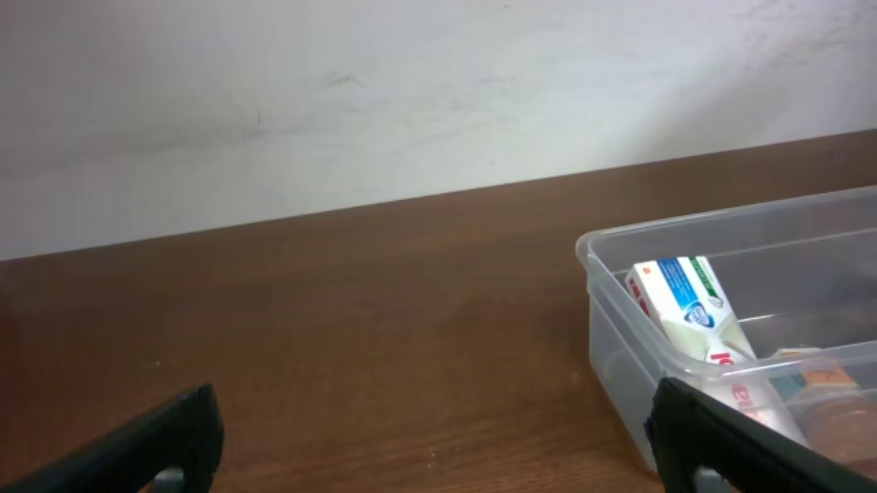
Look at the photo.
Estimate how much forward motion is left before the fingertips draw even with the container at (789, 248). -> 21.4 centimetres
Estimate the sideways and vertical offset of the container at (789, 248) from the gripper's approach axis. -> right 25.2 centimetres, down 6.8 centimetres
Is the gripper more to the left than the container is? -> yes
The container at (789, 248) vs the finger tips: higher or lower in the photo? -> higher
